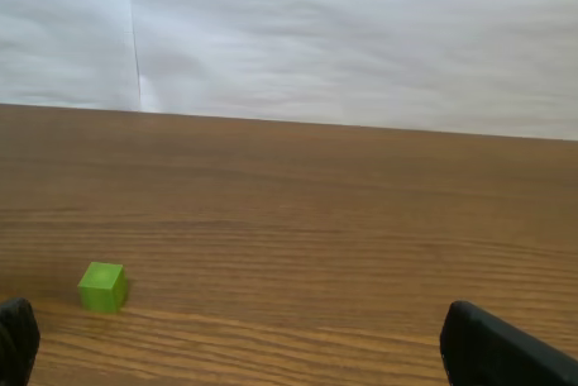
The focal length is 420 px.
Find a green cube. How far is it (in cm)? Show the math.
Location: (103, 285)
Endpoints: (102, 263), (102, 311)
Apparent size = 311 − 263 = 48 px
Physical size ≈ 3.6 cm
Distance from the camera = focal length × physical size ÷ apparent size = 420 × 3.6 ÷ 48 = 31.5 cm
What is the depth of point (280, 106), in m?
0.633
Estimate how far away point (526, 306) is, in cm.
33.0
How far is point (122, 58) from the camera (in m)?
0.620
